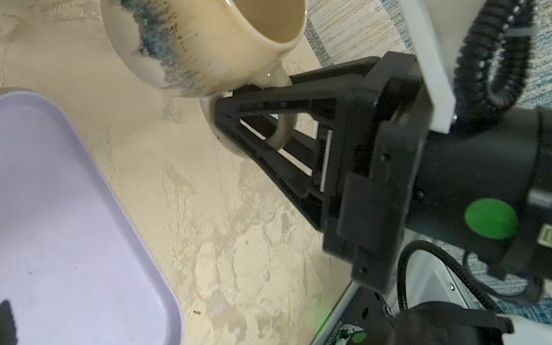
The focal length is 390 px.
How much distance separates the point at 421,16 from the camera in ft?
0.471

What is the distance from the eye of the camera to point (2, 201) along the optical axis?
241 mm

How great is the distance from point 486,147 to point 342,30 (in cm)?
52.8

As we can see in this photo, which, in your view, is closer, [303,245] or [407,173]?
[407,173]

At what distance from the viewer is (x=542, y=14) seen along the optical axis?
51.2 centimetres

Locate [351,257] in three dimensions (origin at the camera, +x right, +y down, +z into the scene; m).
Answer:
(0.027, 0.030, 0.169)

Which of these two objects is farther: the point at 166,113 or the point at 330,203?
the point at 166,113

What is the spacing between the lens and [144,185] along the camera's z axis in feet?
1.081

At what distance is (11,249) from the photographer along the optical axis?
24.0 centimetres

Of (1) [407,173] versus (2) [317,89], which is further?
(2) [317,89]

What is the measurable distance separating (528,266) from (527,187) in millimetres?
27

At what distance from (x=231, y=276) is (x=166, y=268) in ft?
0.229

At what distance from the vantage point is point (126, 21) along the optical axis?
163 millimetres

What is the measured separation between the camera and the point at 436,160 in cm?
16.0

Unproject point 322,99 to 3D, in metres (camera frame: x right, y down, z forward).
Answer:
(0.018, -0.030, 0.168)

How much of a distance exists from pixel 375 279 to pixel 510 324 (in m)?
0.240

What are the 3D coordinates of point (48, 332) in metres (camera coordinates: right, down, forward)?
(-0.147, 0.096, 0.247)

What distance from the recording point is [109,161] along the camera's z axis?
310mm

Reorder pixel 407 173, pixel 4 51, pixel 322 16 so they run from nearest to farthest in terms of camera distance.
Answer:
pixel 407 173
pixel 4 51
pixel 322 16

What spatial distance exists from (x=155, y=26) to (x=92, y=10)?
0.228m

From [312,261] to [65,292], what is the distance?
0.272 meters

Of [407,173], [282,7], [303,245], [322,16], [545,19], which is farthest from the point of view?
[322,16]

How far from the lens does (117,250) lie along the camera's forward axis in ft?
0.963
